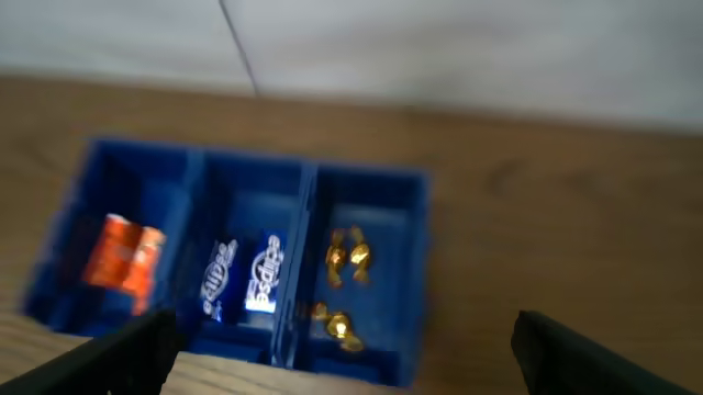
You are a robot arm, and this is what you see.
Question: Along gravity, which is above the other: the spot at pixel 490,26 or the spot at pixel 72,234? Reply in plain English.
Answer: The spot at pixel 490,26 is higher.

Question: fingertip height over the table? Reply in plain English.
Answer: The drop is 24.8 centimeters.

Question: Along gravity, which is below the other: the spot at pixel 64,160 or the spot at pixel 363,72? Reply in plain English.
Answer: The spot at pixel 64,160 is lower.

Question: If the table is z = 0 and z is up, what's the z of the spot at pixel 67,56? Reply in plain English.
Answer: Its height is 4.0 centimeters.

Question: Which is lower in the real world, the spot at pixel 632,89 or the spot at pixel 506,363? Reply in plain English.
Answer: It's the spot at pixel 506,363.

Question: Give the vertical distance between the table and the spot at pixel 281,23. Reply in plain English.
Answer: Its height is 11.8 centimeters.

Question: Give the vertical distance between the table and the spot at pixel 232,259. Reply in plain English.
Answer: It's 3.6 centimeters up.

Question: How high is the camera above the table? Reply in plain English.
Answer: It's 35.2 centimeters up.

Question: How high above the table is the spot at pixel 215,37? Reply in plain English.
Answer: Its height is 9.4 centimeters.

